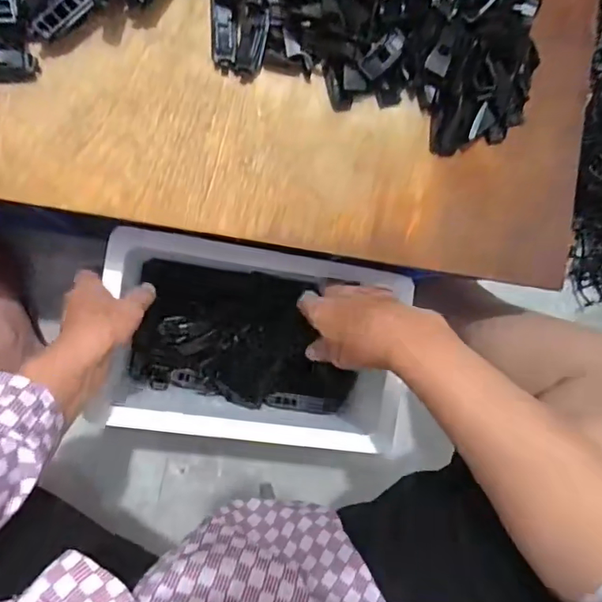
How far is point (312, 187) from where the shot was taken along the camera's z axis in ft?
1.310

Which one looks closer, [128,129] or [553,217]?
[128,129]

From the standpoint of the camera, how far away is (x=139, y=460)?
0.686m

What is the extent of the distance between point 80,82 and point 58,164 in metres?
0.061

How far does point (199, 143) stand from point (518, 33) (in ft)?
0.878

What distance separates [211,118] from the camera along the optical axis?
0.386 m

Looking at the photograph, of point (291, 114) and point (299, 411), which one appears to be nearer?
point (291, 114)

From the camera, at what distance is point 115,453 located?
2.229 ft

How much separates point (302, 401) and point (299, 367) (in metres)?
0.039

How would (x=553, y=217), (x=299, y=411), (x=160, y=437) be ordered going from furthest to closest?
1. (x=160, y=437)
2. (x=299, y=411)
3. (x=553, y=217)

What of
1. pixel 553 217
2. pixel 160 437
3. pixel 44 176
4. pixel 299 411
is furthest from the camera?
pixel 160 437

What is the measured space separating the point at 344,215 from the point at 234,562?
265 millimetres

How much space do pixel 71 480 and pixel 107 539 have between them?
292 millimetres

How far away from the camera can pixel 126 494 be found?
67.9 cm

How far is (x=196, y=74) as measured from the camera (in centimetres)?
38.4

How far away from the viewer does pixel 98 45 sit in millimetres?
370

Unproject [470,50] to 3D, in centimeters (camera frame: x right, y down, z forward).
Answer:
(12.9, -19.1, 39.0)

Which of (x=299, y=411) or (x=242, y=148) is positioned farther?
(x=299, y=411)

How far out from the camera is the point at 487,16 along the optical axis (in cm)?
39.4

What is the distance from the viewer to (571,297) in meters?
0.786

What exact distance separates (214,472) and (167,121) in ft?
1.630

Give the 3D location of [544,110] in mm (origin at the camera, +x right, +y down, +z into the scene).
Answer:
(201, -157, 422)

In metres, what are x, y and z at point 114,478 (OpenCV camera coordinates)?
(-0.246, 0.235, 0.678)
